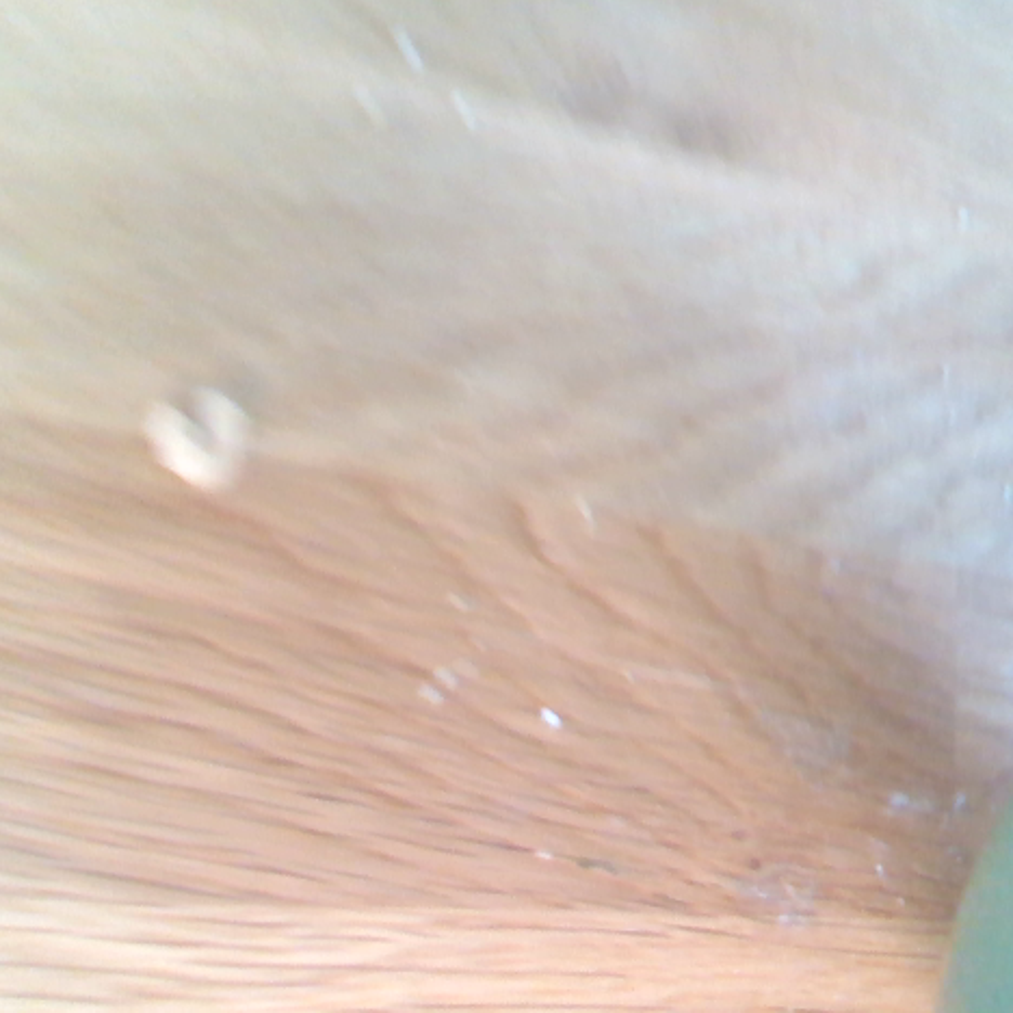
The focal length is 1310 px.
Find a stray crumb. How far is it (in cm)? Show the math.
Location: (200, 440)
Opposite edges: (155, 405), (242, 462)
Size in the image = √((242 - 155)² + (462 - 405)²) = 104 px
Real size ≈ 1.1 cm
Depth = focal length · real size / size in the image = 1310 · 1.1 / 104 = 13.9 cm
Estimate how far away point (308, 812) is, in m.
0.149
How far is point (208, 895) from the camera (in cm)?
14.4
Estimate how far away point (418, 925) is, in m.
0.152
